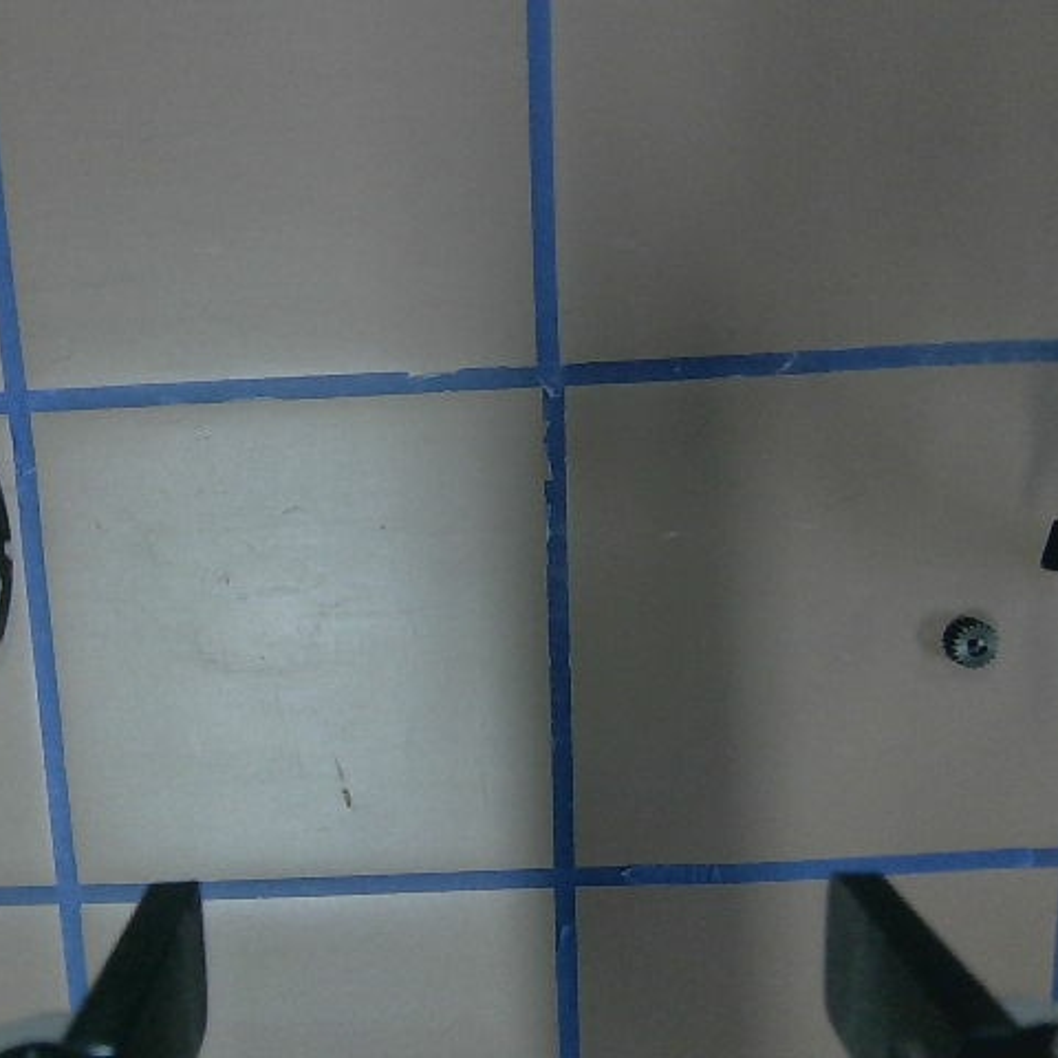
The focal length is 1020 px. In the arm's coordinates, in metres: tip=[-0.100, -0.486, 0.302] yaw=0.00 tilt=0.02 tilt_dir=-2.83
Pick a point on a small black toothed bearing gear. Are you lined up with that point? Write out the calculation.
Small black toothed bearing gear: pixel (968, 640)
Where the gripper would land: (474, 577)
Gap right in the picture ≈ 0.224 m
Gap up in the picture ≈ -0.033 m
Picture right, in the arm's axes = (cos(yaw), sin(yaw)) = (cos(0.00), sin(0.00)) = (1.000, 0.000)
Picture up, in the arm's axes = (-sin(yaw), cos(yaw)) = (0.000, 1.000)
Move = gap right × picture right + gap up × picture up = 0.224 × (1.000, 0.000) + (-0.033) × (0.000, 1.000) = (0.224, -0.033) m
Goal = tip + move = (-0.100, -0.486) + (0.224, -0.033) = (0.124, -0.519) m
Distance to move = √(0.224² + (-0.033)²) = 0.226 m
Lined up (within 0.02 m)? 0.226 ≥ 0.02, so no
